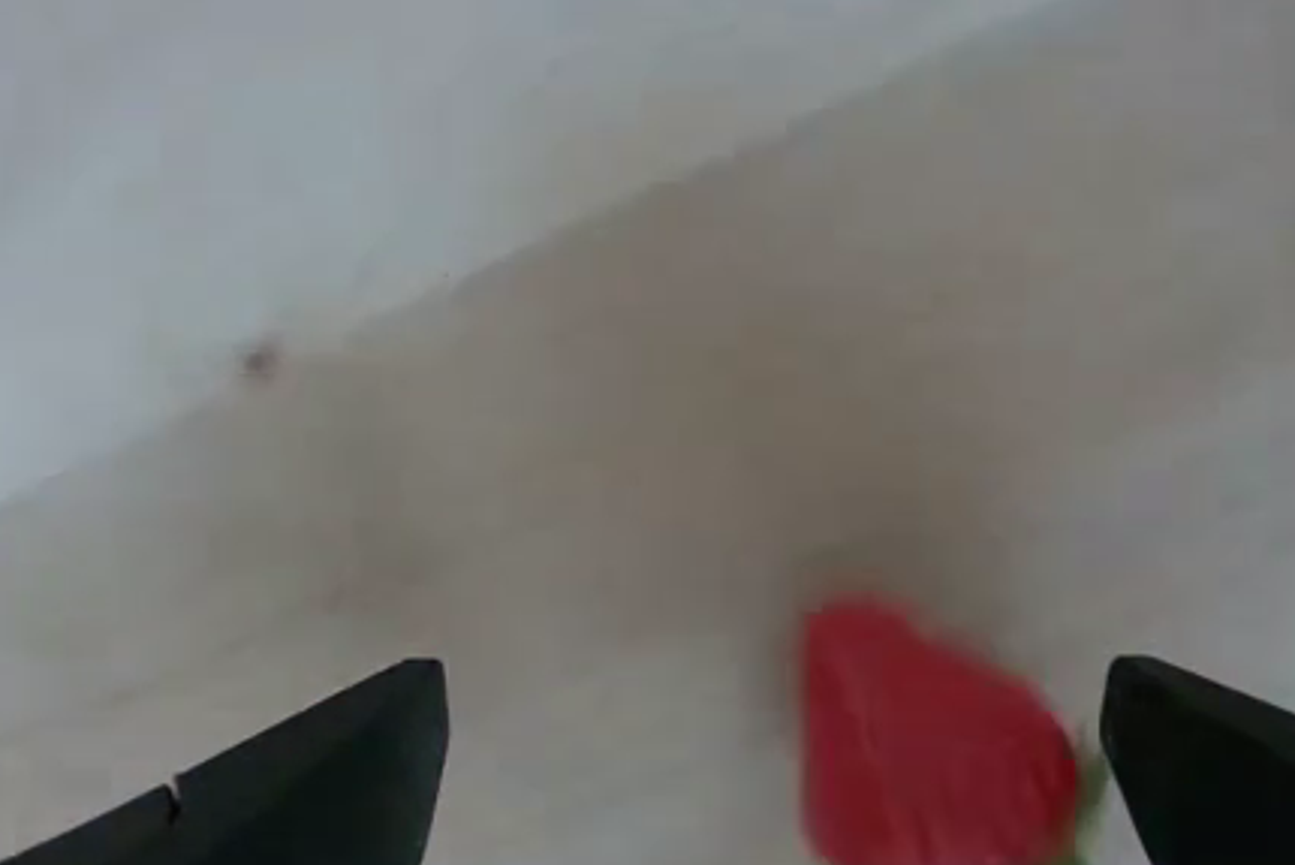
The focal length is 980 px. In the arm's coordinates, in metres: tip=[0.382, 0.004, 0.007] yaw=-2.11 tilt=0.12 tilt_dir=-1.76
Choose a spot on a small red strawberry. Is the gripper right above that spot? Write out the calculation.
Small red strawberry: at (935, 785)
Going straight down, the gripper lands at: (763, 653)
Offset right in the picture ≈ 0.015 m
Offset up in the picture ≈ -0.005 m
Picture right, in the arm's axes = (cos(yaw), sin(yaw)) = (cos(-2.11), sin(-2.11)) = (-0.513, -0.858)
Picture up, in the arm's axes = (-sin(yaw), cos(yaw)) = (0.858, -0.513)
Move = offset right · picture right + offset up · picture up = 0.015 · (-0.513, -0.858) + (-0.005) · (0.858, -0.513) = (-0.012, -0.010) m
Target = tip + move = (0.382, 0.004) + (-0.012, -0.010) = (0.370, -0.006) m
Distance to move = √((-0.012)² + (-0.010)²) = 0.016 m
Lined up (within 0.02 m)? 0.016 < 0.02, so yes
